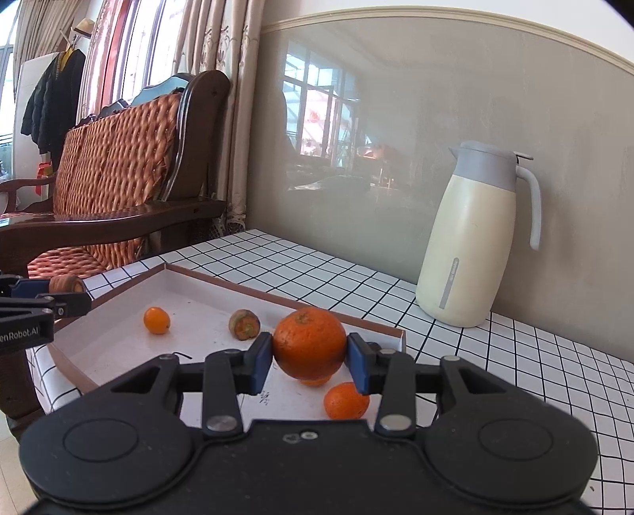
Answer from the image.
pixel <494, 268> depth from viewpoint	0.37 metres
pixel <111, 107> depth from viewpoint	0.96 metres
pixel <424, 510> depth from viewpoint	0.03 metres
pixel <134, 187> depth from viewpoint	0.67 metres
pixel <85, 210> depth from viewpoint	0.92 metres
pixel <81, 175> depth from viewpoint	1.00 metres
